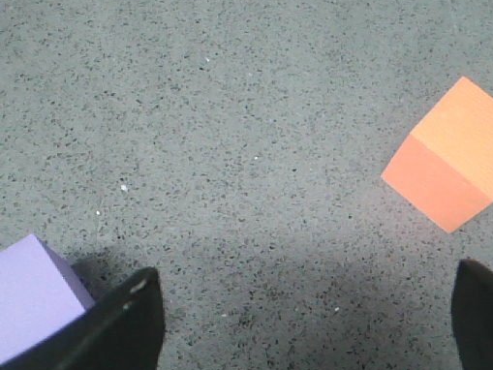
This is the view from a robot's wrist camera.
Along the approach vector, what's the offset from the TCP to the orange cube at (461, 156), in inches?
6.4 in

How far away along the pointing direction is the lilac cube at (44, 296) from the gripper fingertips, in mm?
76 mm

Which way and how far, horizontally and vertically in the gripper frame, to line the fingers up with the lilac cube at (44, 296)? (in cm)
left: 11.7 cm / down: 5.3 cm

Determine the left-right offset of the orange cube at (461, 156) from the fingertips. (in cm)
right: 8.4 cm

